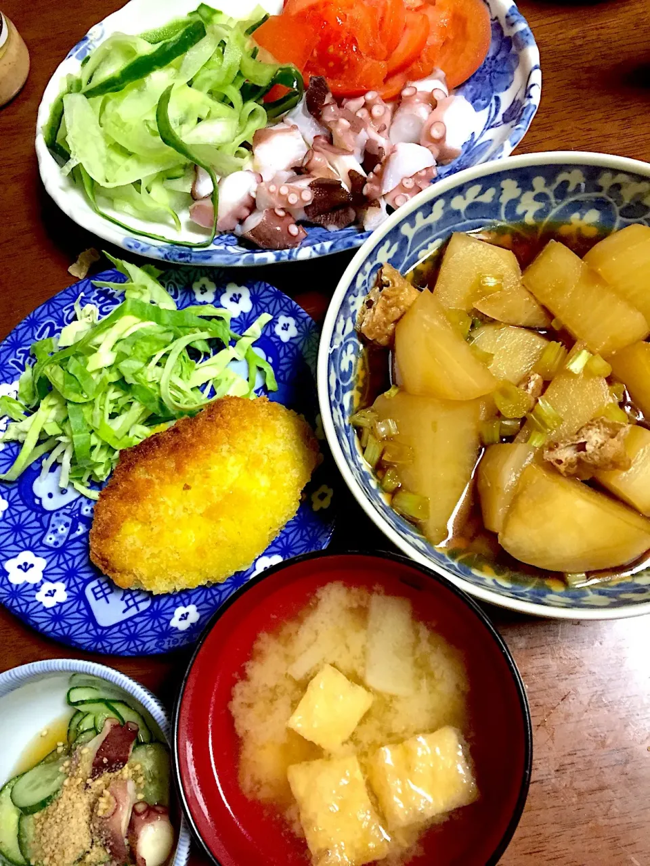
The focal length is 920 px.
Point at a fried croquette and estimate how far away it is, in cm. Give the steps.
Location: (203, 495)
Edges: (101, 568), (305, 423)
Apparent size = √((305 − 101)² + (568 − 423)²) = 250 px
Physical size ≈ 8.9 cm
Depth = focal length × physical size / apparent size = 920 × 8.9 / 250 = 32.8 cm
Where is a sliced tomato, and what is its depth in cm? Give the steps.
Location: (410, 42)
Edges: (392, 74), (423, 14)
Apparent size = √((423 − 392)² + (74 − 14)²) = 68 px
Physical size ≈ 2.8 cm
Depth = focal length × physical size / apparent size = 920 × 2.8 / 68 = 37.9 cm
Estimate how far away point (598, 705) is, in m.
0.313
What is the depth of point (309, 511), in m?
0.334
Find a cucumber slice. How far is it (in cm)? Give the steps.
Location: (152, 772)
Edges: (146, 743), (160, 806)
Apparent size = √((160 − 146)² + (806 − 743)²) = 65 px
Physical size ≈ 2.1 cm
Depth = focal length × physical size / apparent size = 920 × 2.1 / 65 = 29.7 cm
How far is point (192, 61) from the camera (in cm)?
37.0
